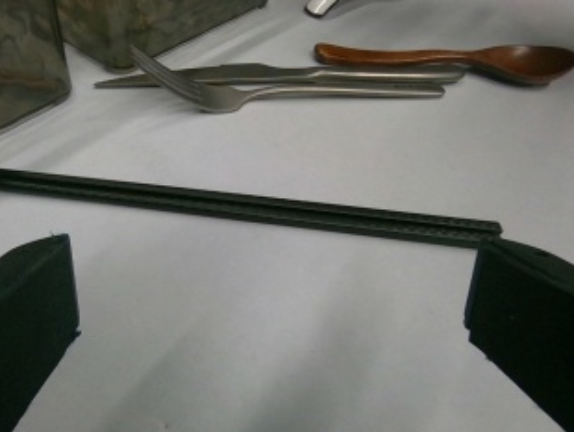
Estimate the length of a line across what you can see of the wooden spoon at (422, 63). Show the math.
Physical size ≈ 17.1 cm
Opposite edges: (321, 63), (572, 65)
Apparent size = √((572 − 321)² + (65 − 63)²) = 251 px
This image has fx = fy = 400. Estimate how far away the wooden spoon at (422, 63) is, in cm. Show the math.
Distance from the camera = focal length × physical size / apparent size = 400 × 17.1 / 251 = 27.3 cm
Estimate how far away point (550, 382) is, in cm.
6.9
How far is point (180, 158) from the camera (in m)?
0.186
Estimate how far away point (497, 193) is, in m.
0.200
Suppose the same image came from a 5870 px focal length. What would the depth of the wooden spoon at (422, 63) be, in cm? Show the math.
Distance from the camera = focal length × physical size / apparent size = 5870 × 17.1 / 251 = 399.9 cm
